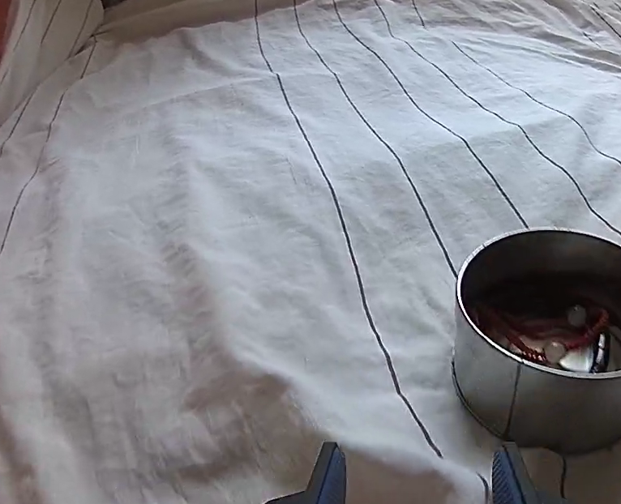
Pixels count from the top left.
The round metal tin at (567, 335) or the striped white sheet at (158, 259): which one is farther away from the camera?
the striped white sheet

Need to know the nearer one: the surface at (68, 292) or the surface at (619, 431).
the surface at (619, 431)

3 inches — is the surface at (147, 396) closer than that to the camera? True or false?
false

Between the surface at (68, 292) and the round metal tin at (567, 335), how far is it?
10.1 inches

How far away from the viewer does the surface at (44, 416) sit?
7.6 inches

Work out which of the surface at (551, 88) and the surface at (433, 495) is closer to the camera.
the surface at (433, 495)

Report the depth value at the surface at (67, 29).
23.1 inches

